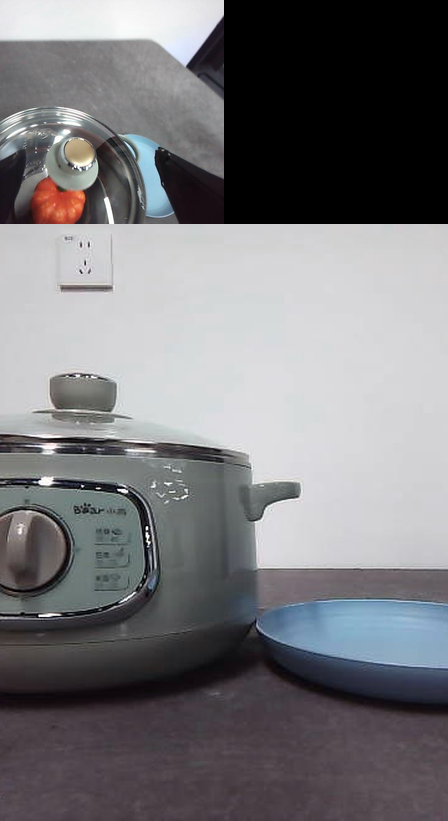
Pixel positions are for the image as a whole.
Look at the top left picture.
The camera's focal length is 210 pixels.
The gap between the jaw tips and the pumpkin near (57,205) is about 20 cm.
The gap between the jaw tips and the lid knob near (74,161) is about 12 cm.
